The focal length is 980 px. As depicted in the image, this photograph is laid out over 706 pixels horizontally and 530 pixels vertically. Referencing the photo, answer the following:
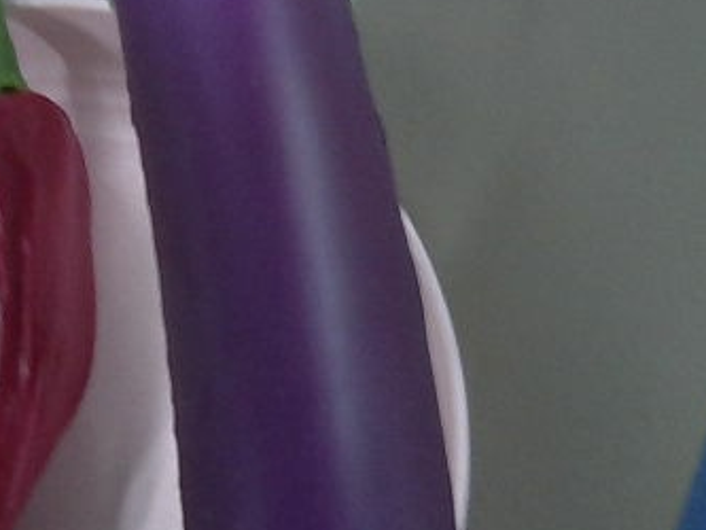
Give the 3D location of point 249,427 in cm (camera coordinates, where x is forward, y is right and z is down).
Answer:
(11.1, -1.2, 1.8)

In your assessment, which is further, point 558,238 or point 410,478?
point 558,238

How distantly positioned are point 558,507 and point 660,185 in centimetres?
8.2

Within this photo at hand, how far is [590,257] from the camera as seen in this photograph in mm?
248

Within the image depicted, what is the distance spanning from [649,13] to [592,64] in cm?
1.9

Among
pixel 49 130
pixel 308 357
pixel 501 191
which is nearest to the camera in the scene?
pixel 308 357

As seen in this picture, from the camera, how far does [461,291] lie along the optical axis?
0.249m

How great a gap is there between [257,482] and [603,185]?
164mm

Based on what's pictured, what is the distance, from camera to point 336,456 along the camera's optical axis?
11.0 cm

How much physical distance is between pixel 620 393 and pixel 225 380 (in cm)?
15.5

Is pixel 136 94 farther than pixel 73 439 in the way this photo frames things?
No

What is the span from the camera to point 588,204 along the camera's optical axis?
0.820ft

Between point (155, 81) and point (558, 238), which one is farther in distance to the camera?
point (558, 238)

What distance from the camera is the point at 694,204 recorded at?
249 mm

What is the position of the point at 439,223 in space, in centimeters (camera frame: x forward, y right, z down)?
(25.1, 2.2, -1.0)

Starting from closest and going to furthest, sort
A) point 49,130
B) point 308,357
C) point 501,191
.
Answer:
1. point 308,357
2. point 49,130
3. point 501,191

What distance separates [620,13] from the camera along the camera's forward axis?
0.255 meters

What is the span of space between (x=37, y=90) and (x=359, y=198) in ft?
0.545

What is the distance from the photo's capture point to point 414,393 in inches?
4.57

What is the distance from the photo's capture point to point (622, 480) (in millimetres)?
242

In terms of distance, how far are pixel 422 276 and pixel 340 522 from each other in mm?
143

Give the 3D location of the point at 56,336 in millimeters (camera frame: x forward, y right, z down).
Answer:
(229, -71, 17)

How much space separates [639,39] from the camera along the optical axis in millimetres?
254
